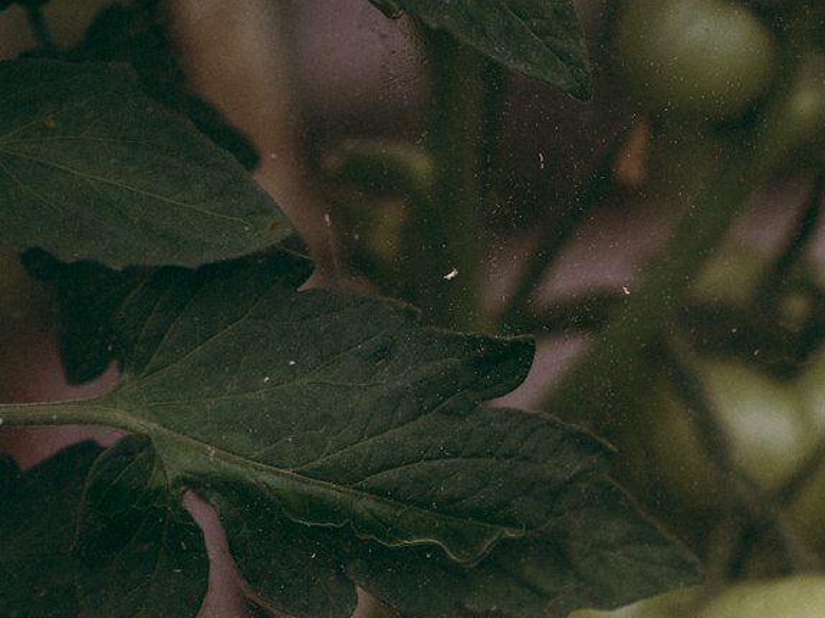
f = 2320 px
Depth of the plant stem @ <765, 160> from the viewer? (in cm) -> 44.2 cm
